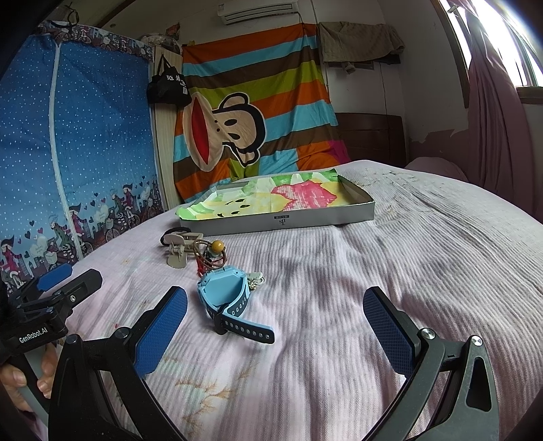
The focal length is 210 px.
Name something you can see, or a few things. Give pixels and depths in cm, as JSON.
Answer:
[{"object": "box", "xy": [288, 217], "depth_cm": 32.9}]

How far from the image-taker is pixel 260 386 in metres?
0.119

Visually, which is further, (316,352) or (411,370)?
(316,352)

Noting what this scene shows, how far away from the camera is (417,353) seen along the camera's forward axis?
53 millimetres

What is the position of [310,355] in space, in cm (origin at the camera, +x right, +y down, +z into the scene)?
(3.0, 10.0, 14.1)

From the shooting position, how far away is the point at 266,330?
0.146 m

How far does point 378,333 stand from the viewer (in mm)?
83

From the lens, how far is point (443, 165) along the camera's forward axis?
87.6cm

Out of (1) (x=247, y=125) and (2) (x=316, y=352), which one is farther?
(1) (x=247, y=125)

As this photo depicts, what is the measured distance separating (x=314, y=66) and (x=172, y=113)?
1248 mm

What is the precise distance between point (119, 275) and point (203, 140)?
4.688 feet

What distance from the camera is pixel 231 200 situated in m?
0.514

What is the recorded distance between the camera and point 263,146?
4.967 ft

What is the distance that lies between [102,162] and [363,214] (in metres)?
1.124

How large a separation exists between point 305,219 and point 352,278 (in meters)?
0.147

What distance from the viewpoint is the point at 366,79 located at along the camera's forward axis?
1373 millimetres

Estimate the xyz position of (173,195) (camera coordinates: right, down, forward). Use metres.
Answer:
(-0.765, -0.254, 1.476)

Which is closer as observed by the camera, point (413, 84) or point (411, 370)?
point (411, 370)
